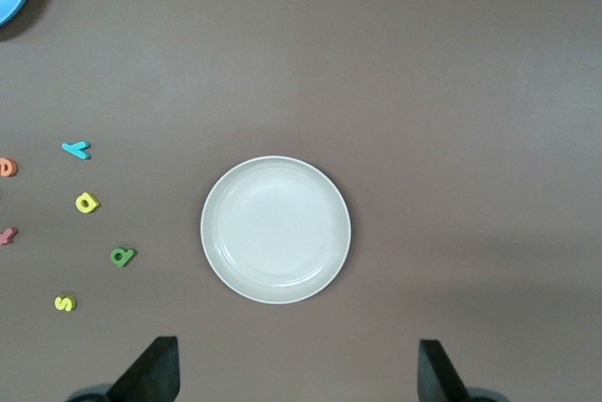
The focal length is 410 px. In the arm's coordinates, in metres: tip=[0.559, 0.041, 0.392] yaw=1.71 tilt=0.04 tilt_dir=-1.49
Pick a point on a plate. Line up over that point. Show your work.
Plate: at (276, 218)
Going straight down, the gripper lands at: (329, 211)
Offset right in the image ~ -0.072 m
Offset up in the image ~ -0.010 m
Image right, in the arm's axes = (cos(yaw), sin(yaw)) = (cos(1.71), sin(1.71)) = (-0.139, 0.990)
Image up, in the arm's axes = (-sin(yaw), cos(yaw)) = (-0.990, -0.139)
Move = offset right * image right + offset up * image up = -0.072 * (-0.139, 0.990) + (-0.010) * (-0.990, -0.139) = (0.020, -0.070) m
New position = tip + move = (0.559, 0.041) + (0.020, -0.070) = (0.579, -0.029) m
Length of the move = sqrt(0.020**2 + (-0.070)**2) = 0.073 m
Lined up before the move (within 0.02 m)? 0.073 >= 0.02, so no
